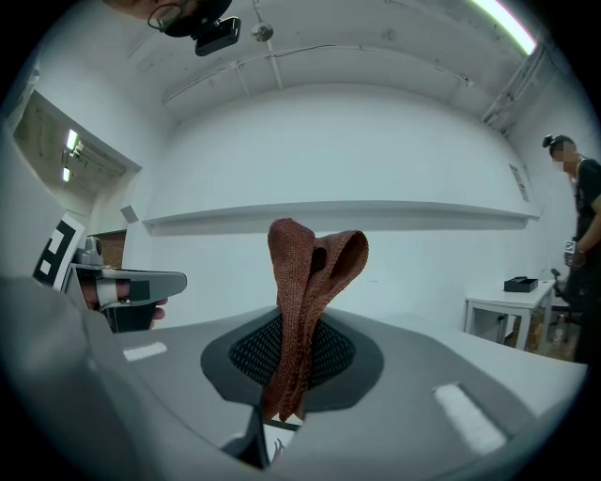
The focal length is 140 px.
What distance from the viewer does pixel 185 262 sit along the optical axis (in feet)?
3.356

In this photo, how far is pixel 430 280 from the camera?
750 millimetres

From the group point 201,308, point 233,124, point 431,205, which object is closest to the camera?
point 431,205

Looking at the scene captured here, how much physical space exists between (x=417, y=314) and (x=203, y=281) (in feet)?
5.153

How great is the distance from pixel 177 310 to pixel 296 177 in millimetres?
1512

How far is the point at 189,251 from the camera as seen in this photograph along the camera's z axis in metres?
1.039

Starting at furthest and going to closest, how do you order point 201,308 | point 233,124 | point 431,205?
point 233,124 → point 201,308 → point 431,205

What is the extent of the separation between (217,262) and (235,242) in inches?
8.39

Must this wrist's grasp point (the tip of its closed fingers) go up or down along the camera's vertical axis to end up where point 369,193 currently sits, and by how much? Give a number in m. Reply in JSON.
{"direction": "up", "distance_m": 0.325}

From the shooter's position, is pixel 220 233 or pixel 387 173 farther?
pixel 220 233

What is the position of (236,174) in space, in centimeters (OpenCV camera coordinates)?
(-49.1, -47.9, 97.8)

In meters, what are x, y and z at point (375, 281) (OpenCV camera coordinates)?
(0.469, 0.280, 0.811)

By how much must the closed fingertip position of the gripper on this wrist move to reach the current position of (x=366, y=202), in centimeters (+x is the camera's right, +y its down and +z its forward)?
(41.9, -26.9, 71.8)

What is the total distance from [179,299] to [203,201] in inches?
34.55

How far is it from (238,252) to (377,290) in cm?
97.3

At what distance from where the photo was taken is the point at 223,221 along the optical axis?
41.00 inches

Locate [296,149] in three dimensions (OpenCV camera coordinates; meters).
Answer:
(-0.032, -0.647, 0.956)

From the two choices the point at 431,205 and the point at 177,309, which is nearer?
the point at 431,205

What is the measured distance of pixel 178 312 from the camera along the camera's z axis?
93.9 centimetres

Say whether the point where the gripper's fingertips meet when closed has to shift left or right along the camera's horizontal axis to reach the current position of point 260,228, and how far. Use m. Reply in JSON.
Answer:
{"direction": "left", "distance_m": 0.276}

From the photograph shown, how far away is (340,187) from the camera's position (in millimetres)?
856

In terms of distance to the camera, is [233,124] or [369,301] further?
[233,124]

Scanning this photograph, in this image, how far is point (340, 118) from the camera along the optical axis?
0.980m

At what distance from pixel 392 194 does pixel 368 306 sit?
0.726 metres

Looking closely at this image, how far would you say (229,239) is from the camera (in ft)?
3.289

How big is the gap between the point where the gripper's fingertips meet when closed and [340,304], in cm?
83.0

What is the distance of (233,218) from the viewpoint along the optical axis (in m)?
1.032
